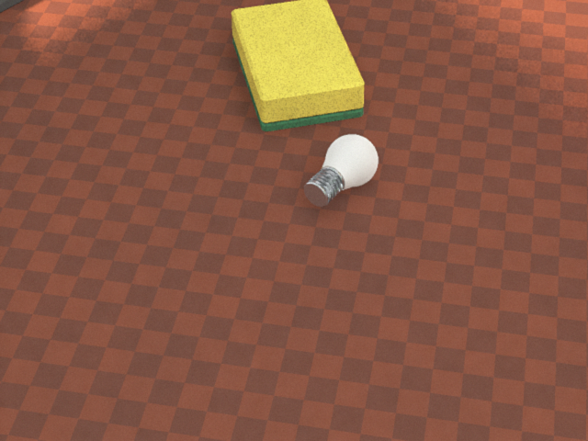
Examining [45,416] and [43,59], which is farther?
[43,59]

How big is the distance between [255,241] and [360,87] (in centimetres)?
12.5

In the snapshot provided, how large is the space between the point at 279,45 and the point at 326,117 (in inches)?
2.27

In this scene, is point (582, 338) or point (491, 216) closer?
point (582, 338)

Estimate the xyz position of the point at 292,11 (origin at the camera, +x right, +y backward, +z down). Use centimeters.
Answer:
(-0.1, -74.3, -13.6)

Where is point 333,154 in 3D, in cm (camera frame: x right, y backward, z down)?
(2.2, -64.3, -3.7)

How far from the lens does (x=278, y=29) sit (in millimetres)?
729

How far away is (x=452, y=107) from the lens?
0.712 m

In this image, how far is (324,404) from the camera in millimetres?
548

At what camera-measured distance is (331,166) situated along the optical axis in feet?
2.093

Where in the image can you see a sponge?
[297, 64]

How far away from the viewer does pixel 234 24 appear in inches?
29.07

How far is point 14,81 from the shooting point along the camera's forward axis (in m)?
0.737

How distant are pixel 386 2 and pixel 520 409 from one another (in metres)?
0.353

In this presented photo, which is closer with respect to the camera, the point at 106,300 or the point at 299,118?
the point at 106,300

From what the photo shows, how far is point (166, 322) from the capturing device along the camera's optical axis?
0.588m

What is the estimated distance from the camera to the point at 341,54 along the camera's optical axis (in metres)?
0.708

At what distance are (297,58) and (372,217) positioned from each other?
0.125 meters
